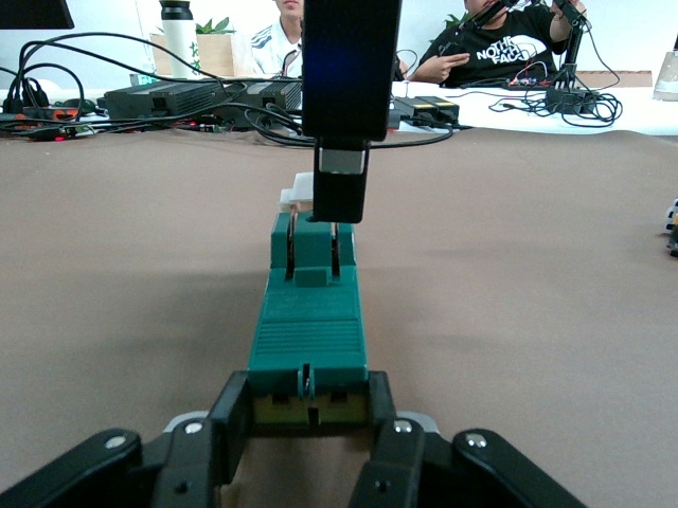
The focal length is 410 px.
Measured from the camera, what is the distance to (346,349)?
149 mm

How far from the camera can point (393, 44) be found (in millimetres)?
134

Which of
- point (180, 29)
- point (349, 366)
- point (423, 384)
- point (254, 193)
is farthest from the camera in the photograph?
point (180, 29)

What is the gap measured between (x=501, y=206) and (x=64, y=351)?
0.32m

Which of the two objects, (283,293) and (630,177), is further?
(630,177)

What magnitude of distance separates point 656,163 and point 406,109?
1.271 feet

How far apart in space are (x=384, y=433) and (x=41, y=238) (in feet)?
1.02

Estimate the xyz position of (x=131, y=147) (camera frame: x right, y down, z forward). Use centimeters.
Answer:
(-28.2, -14.9, 54.7)

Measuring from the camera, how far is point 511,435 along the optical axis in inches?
5.94

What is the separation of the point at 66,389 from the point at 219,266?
11.2cm

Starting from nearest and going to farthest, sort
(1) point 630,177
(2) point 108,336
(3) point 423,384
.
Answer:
(3) point 423,384, (2) point 108,336, (1) point 630,177

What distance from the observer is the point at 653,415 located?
15.8cm

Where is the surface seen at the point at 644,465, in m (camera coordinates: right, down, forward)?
(0.104, 0.071, 0.140)

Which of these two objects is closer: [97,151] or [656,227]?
[656,227]

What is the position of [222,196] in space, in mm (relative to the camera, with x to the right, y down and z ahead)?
(-110, -58, 380)

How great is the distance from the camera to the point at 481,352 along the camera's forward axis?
0.19 m

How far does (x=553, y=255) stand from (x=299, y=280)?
182mm

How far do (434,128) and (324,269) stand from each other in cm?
52.7

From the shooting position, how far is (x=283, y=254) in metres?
0.20

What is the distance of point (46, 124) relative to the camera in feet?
2.04

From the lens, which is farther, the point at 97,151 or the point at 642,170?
the point at 97,151

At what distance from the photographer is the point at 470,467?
0.334 ft

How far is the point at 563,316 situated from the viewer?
0.21 metres
